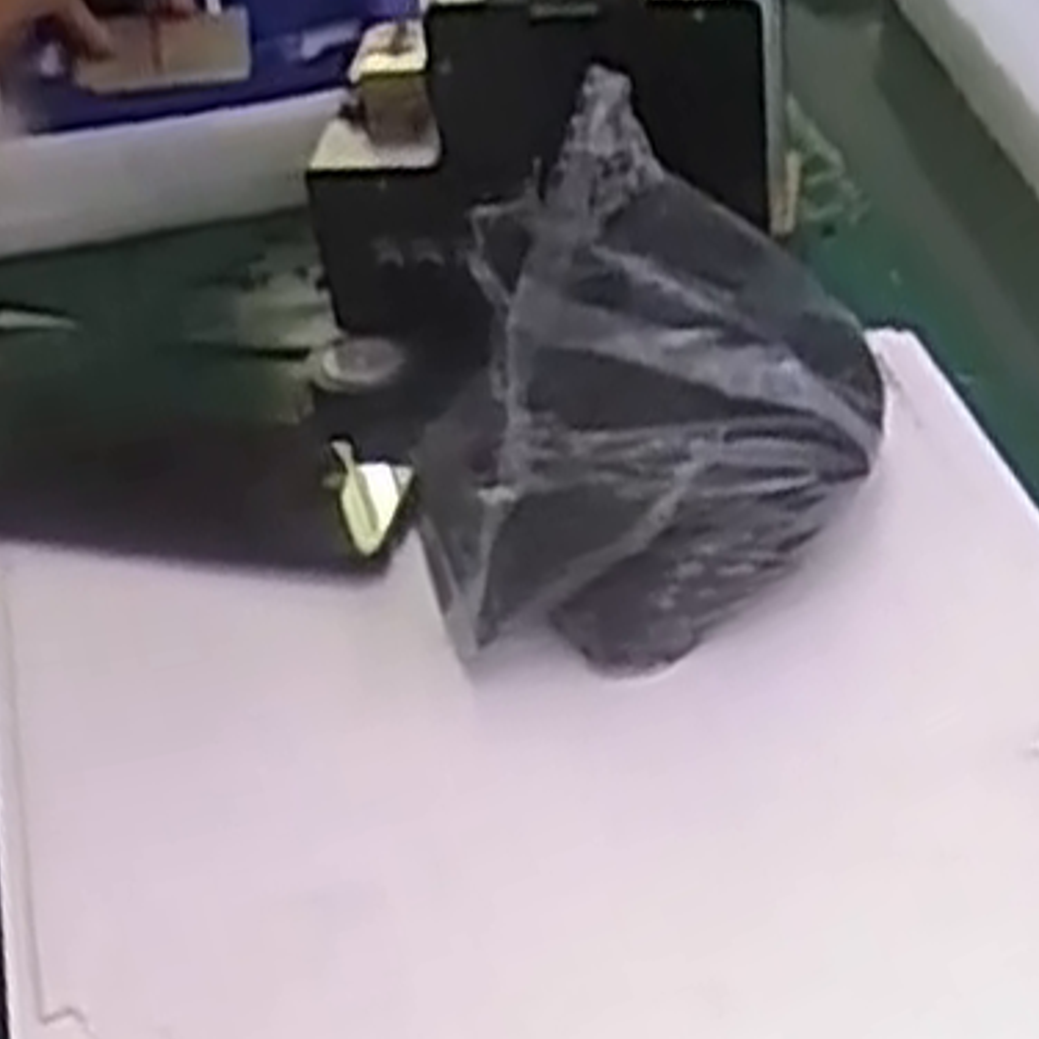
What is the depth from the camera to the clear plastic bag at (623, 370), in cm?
69.8
